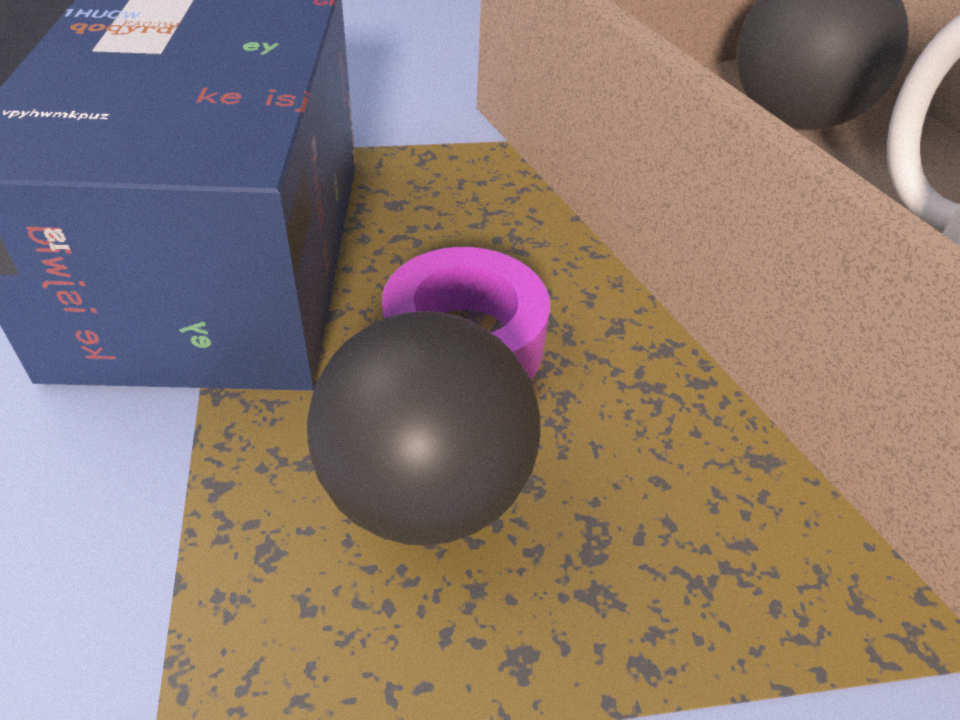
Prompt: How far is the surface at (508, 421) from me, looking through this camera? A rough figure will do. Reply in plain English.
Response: Approximately 173 mm.

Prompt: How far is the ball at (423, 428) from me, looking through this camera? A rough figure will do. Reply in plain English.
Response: Approximately 165 mm.

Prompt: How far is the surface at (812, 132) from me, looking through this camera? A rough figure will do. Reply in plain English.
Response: Approximately 350 mm.

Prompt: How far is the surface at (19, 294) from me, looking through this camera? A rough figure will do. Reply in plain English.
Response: Approximately 207 mm.

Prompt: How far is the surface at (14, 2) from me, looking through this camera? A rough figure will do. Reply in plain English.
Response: Approximately 2122 mm.

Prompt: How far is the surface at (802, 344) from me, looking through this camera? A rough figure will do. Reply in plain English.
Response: Approximately 215 mm.

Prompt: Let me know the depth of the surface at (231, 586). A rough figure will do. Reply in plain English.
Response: It's 192 mm away.

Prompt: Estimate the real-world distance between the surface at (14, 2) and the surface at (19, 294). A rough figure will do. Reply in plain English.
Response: approx 2421 mm

